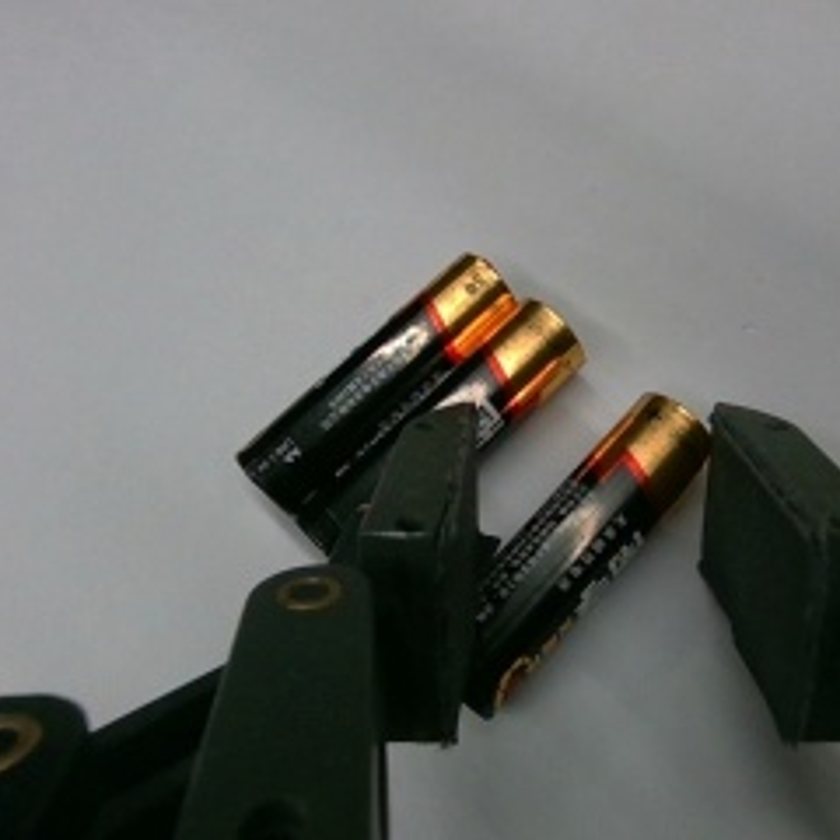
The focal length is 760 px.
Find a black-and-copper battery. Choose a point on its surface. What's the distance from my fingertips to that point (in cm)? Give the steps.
Where the fingertips would meet: pixel (590, 463), depth: about 11.2 cm
Black-and-copper battery: pixel (579, 537), depth: about 10.7 cm
Forward = object depth - fingertip depth = 10.7 - 11.2 = -0.5 cm
Right of the fingertips: about -0.2 cm
Down from the fingertips: about 1.0 cm
Distance = sqrt(forward^2 + right^2 + down^2) = sqrt((-0.5)^2 + (-0.2)^2 + 1.0^2) = 1.1 cm
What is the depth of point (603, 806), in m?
0.097
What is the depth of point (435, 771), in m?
0.103
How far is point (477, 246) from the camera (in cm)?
13.9
